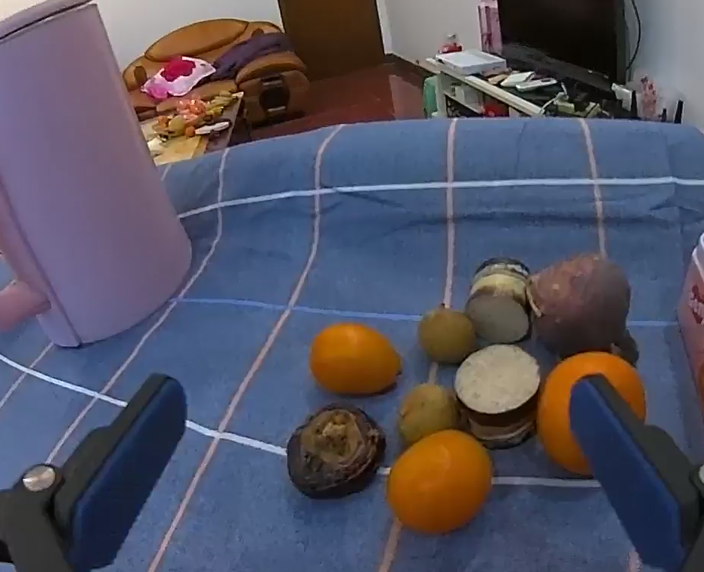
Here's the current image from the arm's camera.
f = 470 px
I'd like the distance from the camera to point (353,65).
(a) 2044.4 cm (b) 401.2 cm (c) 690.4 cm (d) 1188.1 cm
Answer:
b
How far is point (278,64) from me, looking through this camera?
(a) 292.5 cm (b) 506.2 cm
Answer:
a
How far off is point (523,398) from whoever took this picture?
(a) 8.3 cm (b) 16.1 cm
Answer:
b
